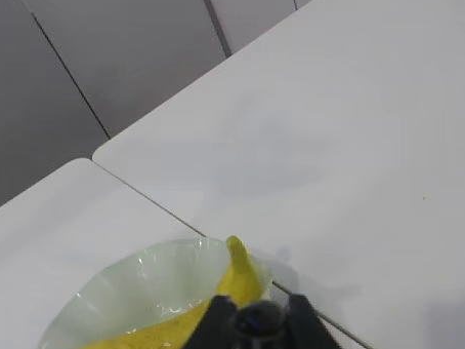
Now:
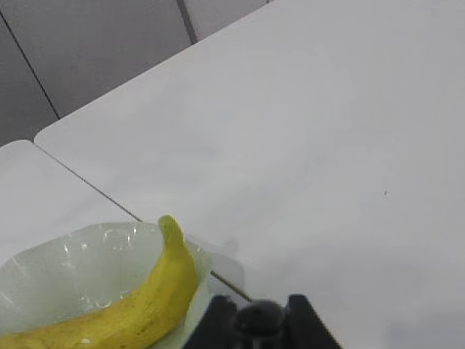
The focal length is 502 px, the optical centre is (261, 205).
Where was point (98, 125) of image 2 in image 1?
[150, 142]
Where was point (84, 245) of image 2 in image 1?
[155, 257]
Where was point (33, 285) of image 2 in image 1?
[115, 296]
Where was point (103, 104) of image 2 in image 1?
[152, 120]
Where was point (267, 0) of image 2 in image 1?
[296, 7]
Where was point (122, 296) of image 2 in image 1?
[192, 302]
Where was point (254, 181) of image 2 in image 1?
[300, 191]
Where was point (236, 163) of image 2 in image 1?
[281, 174]
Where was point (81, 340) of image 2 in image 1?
[163, 344]
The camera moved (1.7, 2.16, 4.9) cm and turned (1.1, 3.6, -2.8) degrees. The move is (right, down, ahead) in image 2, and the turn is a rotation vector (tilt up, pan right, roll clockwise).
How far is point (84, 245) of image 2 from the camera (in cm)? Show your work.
Match in image 1: (155, 257)
Lens distortion: small
Without the rotation = (155, 257) rotated by (-1.1, -3.6, 2.8) degrees = (119, 262)
Shift in x = 119 - 84 = 35 px
Pixels from centre = 119 - 261 = -142 px
Depth = (focal length × move right - pixels from centre × move ahead) / shift = (502 × 1.7 - (-142) × 4.9) / 35 = (853.4 - (-695.8)) / 35 = 1549.2 / 35 = 44.3 cm
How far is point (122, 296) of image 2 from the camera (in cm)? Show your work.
Match in image 1: (192, 302)
Lens distortion: small
Without the rotation = (192, 302) rotated by (-1.1, -3.6, 2.8) degrees = (154, 309)
Shift in x = 154 - 122 = 32 px
Pixels from centre = 154 - 261 = -107 px
Depth = (focal length × move right - pixels from centre × move ahead) / shift = (502 × 1.7 - (-107) × 4.9) / 32 = (853.4 - (-524.3)) / 32 = 1377.7 / 32 = 43.1 cm
